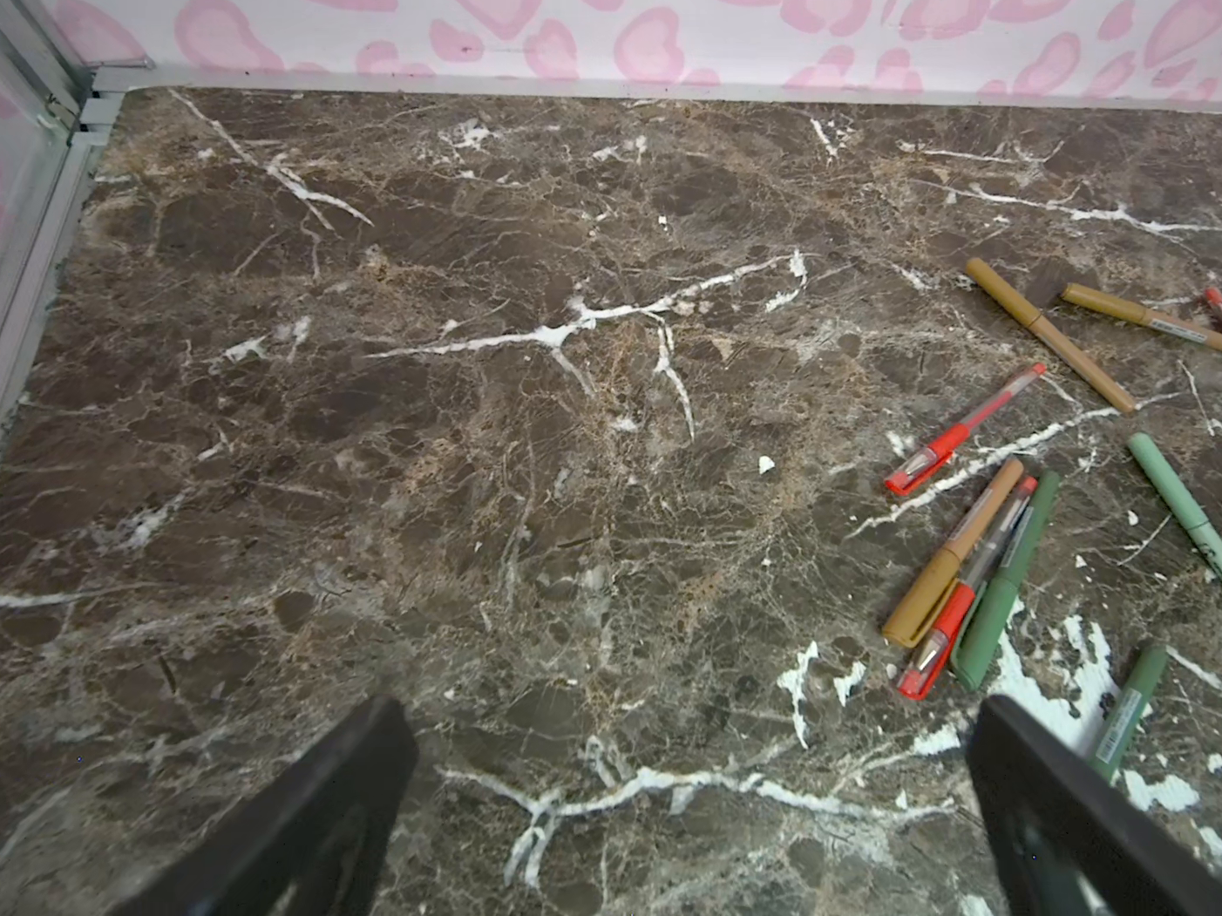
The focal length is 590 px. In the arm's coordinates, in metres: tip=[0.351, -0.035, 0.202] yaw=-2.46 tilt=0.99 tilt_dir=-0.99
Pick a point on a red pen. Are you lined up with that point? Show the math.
Red pen: pixel (923, 464)
Where the gripper would land if lowered vertically: (608, 742)
Error right in the image: about 0.175 m
Error up in the image: about 0.131 m
Image right, in the arm's axes = (cos(yaw), sin(yaw)) = (cos(-2.46), sin(-2.46)) = (-0.777, -0.630)
Image up, in the arm's axes = (-sin(yaw), cos(yaw)) = (0.630, -0.777)
Move = error right * image right + error up * image up = 0.175 * (-0.777, -0.630) + 0.131 * (0.630, -0.777) = (-0.053, -0.212) m
Goal = tip + move = (0.351, -0.035) + (-0.053, -0.212) = (0.298, -0.247) m
Length of the move = sqrt((-0.053)^2 + (-0.212)^2) = 0.219 m
Lined up (within 0.02 m)? 0.219 >= 0.02, so no
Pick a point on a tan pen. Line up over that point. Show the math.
Tan pen: pixel (1010, 300)
Where the gripper would land if lowered vertically: (608, 742)
Error right in the image: about 0.264 m
Error up in the image: about 0.249 m
Image right, in the arm's axes = (cos(yaw), sin(yaw)) = (cos(-2.46), sin(-2.46)) = (-0.777, -0.630)
Image up, in the arm's axes = (-sin(yaw), cos(yaw)) = (0.630, -0.777)
Move = error right * image right + error up * image up = 0.264 * (-0.777, -0.630) + 0.249 * (0.630, -0.777) = (-0.048, -0.360) m
Goal = tip + move = (0.351, -0.035) + (-0.048, -0.360) = (0.303, -0.395) m
Length of the move = sqrt((-0.048)^2 + (-0.360)^2) = 0.363 m
Lined up before moving (within 0.02 m)? 0.363 >= 0.02, so no
